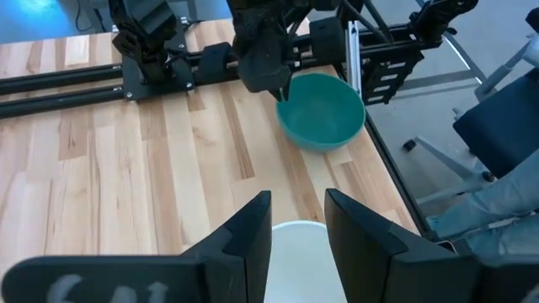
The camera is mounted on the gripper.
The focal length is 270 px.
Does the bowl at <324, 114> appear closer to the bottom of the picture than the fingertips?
no
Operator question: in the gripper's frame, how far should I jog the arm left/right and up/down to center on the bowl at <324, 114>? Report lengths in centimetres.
right 8.7 cm, then down 4.8 cm
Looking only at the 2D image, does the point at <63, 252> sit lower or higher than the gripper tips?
lower
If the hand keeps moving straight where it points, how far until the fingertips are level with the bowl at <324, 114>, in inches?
about 16.3 in
